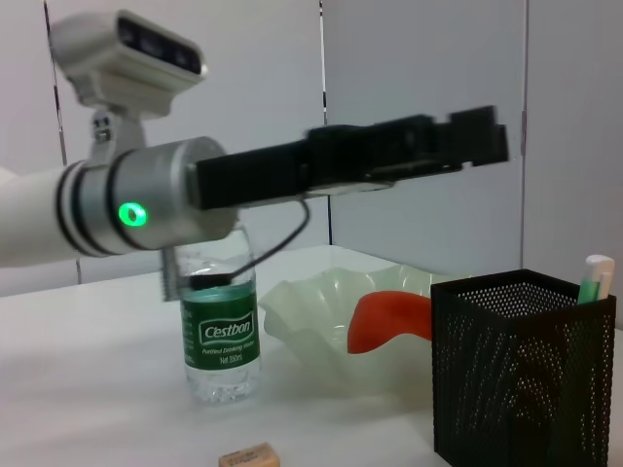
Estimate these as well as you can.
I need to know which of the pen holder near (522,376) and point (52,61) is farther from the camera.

point (52,61)

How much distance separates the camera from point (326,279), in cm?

59.7 cm

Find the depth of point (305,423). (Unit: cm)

41.7 cm

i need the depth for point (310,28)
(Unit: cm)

96.0 cm

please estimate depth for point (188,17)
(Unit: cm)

87.2 cm

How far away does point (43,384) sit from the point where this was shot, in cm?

50.4 cm

